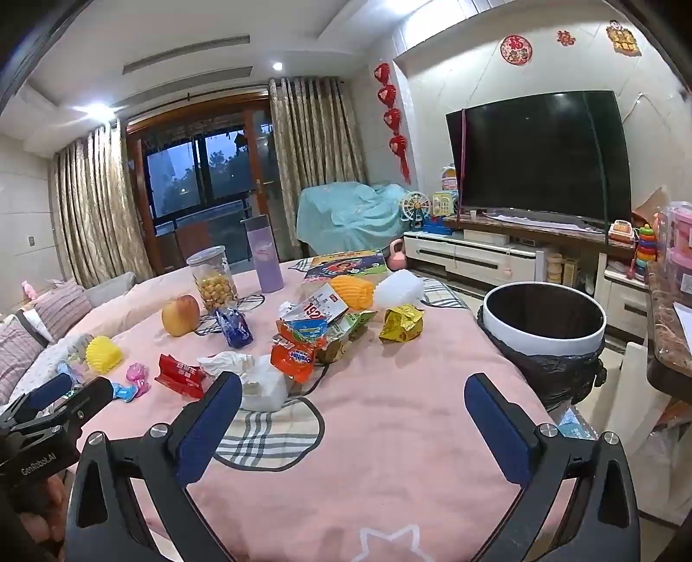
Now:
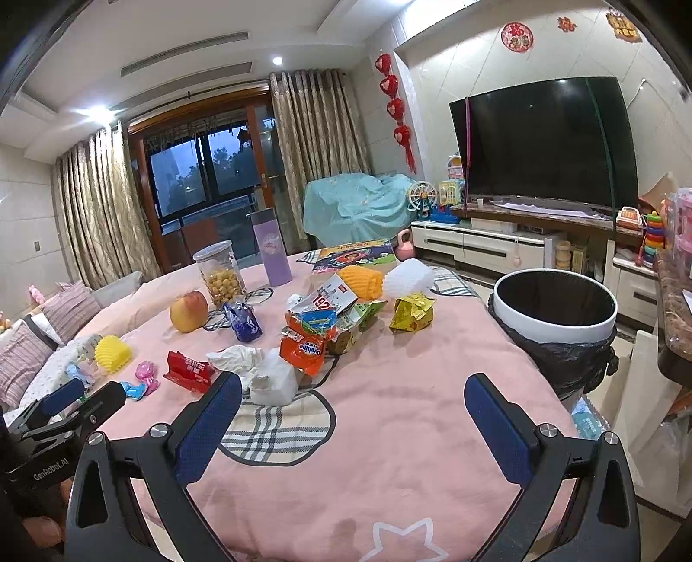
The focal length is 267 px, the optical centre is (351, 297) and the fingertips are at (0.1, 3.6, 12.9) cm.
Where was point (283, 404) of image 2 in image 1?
[273, 410]
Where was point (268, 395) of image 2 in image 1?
[258, 401]
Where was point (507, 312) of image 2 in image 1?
[496, 324]
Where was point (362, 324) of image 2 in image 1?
[352, 334]
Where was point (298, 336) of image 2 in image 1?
[289, 344]
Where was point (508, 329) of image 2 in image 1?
[496, 341]
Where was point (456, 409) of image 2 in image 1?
[442, 418]
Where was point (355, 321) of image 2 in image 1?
[345, 330]
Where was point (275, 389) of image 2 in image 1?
[265, 395]
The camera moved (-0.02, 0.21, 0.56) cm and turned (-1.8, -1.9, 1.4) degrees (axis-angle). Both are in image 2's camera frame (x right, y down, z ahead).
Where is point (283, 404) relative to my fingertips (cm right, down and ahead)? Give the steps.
Match in image 1: (273, 410)
Lens distortion: small
Corrected for the turn = (273, 410) rotated by (1.8, 1.9, -1.4) degrees = (286, 401)
Shift in x = 286 - 283 = 3 px, too small to triangulate
Depth by eye: about 26.8 cm
Right of the camera: about -7.4 cm
Down from the camera: about 11.7 cm
Offset = (right, down, depth) - fingertips = (-7.4, 11.7, 26.8) - (0.1, 3.6, 12.9) = (-7.5, 8.1, 13.9) cm
Between the fingers? no
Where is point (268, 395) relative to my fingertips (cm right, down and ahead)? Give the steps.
Match in image 1: (258, 401)
Lens distortion: too large to triangulate
Depth by eye: about 26.5 cm
Right of the camera: about -9.0 cm
Down from the camera: about 10.7 cm
Offset = (right, down, depth) - fingertips = (-9.0, 10.7, 26.5) - (0.1, 3.6, 12.9) = (-9.1, 7.1, 13.6) cm
Between the fingers? no
